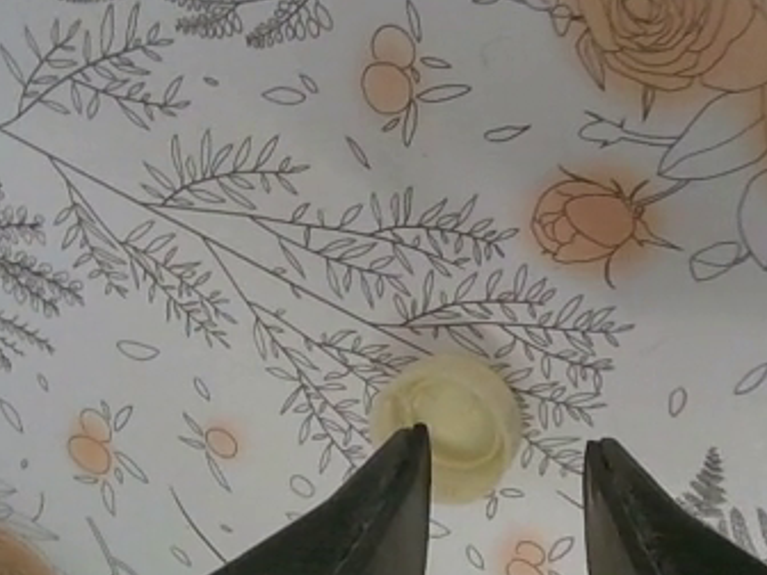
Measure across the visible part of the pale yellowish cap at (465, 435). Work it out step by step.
Real size ≈ 3.0 cm
Endpoints: (400, 373), (504, 472)
Apparent size = √((504 - 400)² + (472 - 373)²) = 144 px
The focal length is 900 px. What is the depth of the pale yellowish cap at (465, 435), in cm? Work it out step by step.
Depth = focal length × real size / apparent size = 900 × 3.0 / 144 = 18.8 cm
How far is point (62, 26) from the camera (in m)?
0.18
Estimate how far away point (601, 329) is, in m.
0.17
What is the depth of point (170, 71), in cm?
18.1
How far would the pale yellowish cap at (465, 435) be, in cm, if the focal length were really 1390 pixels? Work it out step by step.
Depth = focal length × real size / apparent size = 1390 × 3.0 / 144 = 29.0 cm
